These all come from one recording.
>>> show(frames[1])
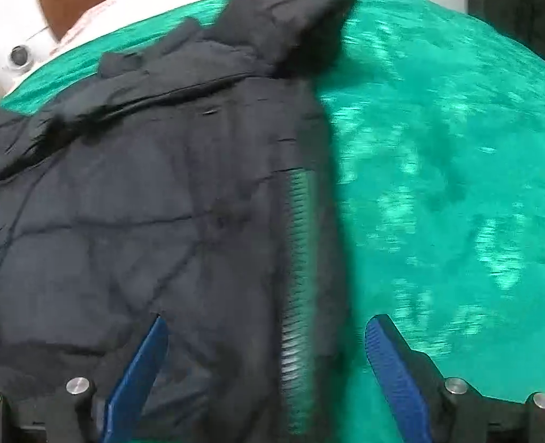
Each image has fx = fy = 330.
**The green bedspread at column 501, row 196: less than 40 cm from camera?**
Yes.

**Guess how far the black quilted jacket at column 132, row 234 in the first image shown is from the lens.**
The distance from the camera to the black quilted jacket at column 132, row 234 in the first image shown is 18.7 cm.

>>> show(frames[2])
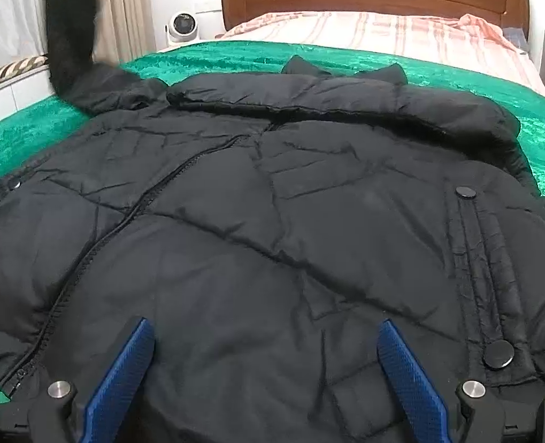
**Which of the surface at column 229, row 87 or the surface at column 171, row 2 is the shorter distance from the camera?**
Measured from the camera, the closer of the surface at column 229, row 87 and the surface at column 171, row 2 is the surface at column 229, row 87.

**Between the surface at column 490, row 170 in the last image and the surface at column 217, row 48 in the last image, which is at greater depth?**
Of the surface at column 490, row 170 in the last image and the surface at column 217, row 48 in the last image, the camera is farther from the surface at column 217, row 48 in the last image.

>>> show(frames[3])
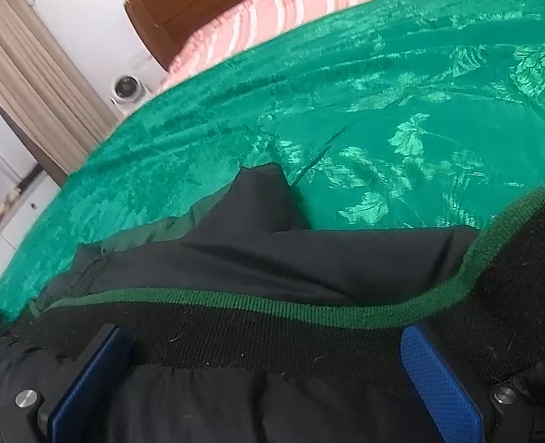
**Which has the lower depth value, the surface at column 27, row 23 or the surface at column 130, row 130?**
Looking at the surface at column 27, row 23 and the surface at column 130, row 130, the camera sits closer to the surface at column 130, row 130.

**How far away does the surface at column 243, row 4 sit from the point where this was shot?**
The distance from the camera to the surface at column 243, row 4 is 122.9 cm.

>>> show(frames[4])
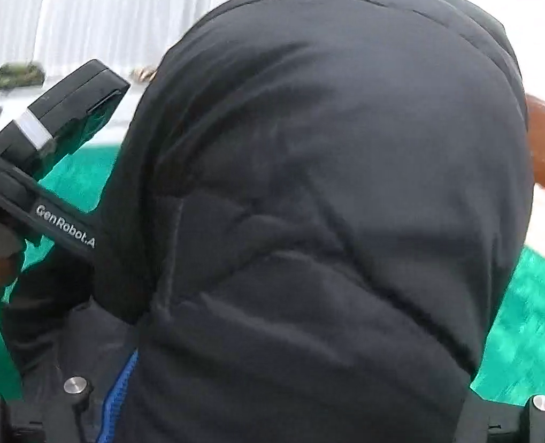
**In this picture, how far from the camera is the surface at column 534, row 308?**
The surface at column 534, row 308 is at a depth of 55.6 cm.

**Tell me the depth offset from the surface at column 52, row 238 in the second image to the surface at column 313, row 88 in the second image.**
The camera's distance to the surface at column 313, row 88 in the second image is greater than its distance to the surface at column 52, row 238 in the second image by 14.5 cm.

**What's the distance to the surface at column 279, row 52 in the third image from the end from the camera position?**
The surface at column 279, row 52 in the third image from the end has a depth from the camera of 83.8 cm.

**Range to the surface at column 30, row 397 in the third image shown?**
The depth of the surface at column 30, row 397 in the third image shown is 6.1 cm.

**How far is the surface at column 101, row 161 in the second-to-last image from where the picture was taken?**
Measured from the camera, the surface at column 101, row 161 in the second-to-last image is 69.4 cm away.

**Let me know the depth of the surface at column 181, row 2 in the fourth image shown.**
The camera depth at the surface at column 181, row 2 in the fourth image shown is 203.7 cm.

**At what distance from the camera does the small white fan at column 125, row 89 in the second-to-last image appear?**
The camera's distance to the small white fan at column 125, row 89 in the second-to-last image comes out to 185.1 cm.

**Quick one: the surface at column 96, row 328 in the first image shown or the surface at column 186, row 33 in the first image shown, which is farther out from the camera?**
Looking at the surface at column 186, row 33 in the first image shown and the surface at column 96, row 328 in the first image shown, the one further back is the surface at column 186, row 33 in the first image shown.

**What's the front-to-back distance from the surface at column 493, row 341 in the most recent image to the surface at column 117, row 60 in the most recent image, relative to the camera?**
The additional distance from the camera to the surface at column 117, row 60 in the most recent image, beyond the surface at column 493, row 341 in the most recent image, is 155.8 cm.

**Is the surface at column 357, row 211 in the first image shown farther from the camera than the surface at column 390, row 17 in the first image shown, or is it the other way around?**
Of the two, the surface at column 357, row 211 in the first image shown and the surface at column 390, row 17 in the first image shown, the farther is the surface at column 390, row 17 in the first image shown.

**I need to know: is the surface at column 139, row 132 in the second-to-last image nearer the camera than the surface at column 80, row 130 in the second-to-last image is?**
Yes.

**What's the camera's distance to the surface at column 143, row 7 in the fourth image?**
Looking through the camera, the surface at column 143, row 7 in the fourth image is about 191.6 cm away.

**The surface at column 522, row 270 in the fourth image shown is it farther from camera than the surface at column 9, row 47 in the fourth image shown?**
No.

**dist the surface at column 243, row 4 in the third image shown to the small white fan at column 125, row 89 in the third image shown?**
Taking depth into account, the surface at column 243, row 4 in the third image shown and the small white fan at column 125, row 89 in the third image shown are 102.9 cm apart.

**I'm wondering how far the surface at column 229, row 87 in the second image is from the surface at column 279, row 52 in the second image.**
Between the surface at column 279, row 52 in the second image and the surface at column 229, row 87 in the second image, the distance is 60.5 cm.

